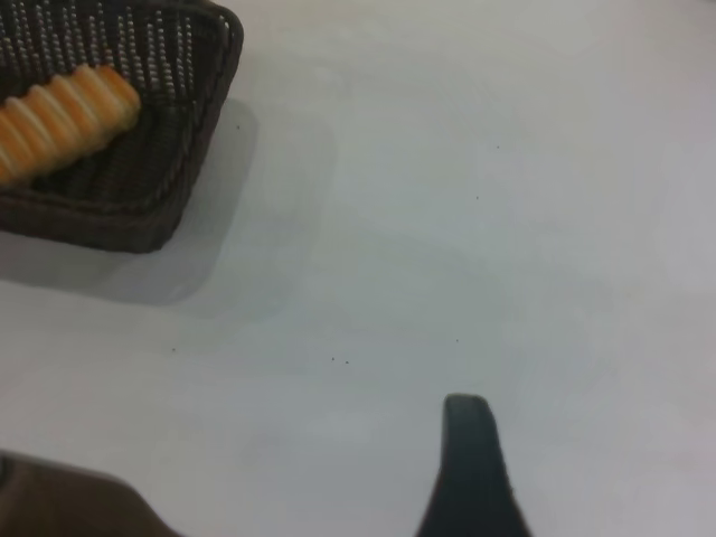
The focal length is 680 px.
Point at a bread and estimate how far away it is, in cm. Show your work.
Pixel: (68, 118)
Endpoints: (43, 86), (77, 158)
Span in the image = √((77 − 43)² + (158 − 86)²) = 80 px
Actual span ≈ 5.5 cm
Depth = focal length × actual span / span in the image = 680 × 5.5 / 80 = 46.8 cm
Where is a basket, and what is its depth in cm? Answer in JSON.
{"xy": [142, 38], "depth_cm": 51.9}
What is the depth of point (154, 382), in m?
0.444
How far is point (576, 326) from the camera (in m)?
0.483
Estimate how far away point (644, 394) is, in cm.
46.0
